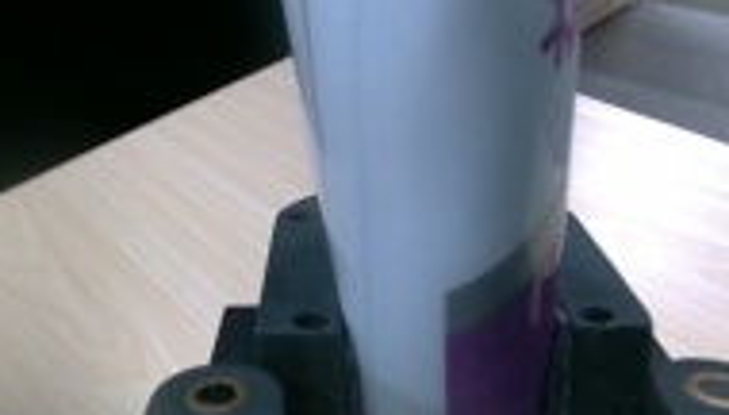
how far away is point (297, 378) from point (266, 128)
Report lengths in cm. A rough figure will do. around 54 cm
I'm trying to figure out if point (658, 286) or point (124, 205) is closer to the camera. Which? point (658, 286)
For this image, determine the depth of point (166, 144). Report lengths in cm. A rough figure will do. around 62 cm
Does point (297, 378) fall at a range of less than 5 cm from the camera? no
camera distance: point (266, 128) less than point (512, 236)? no
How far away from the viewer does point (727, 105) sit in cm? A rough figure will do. around 171 cm
